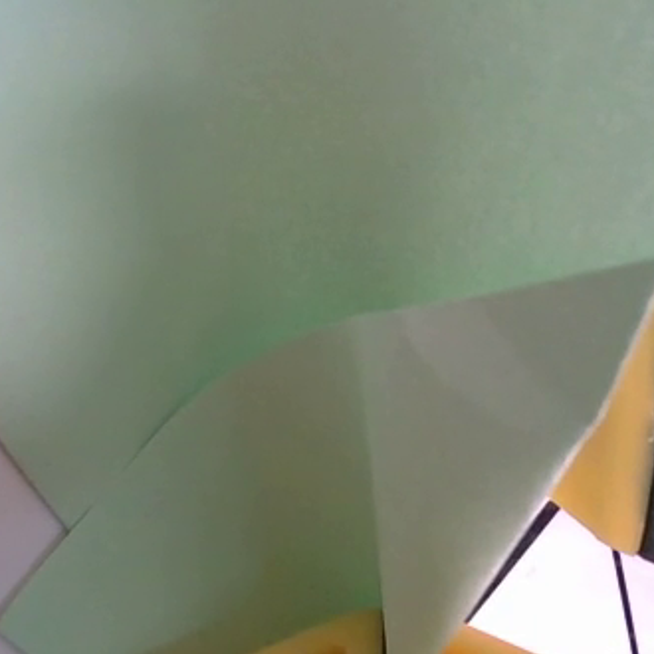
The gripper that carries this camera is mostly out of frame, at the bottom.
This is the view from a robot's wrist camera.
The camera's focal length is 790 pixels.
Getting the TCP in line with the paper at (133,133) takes 0.028 meters to the left and 0.058 meters up.
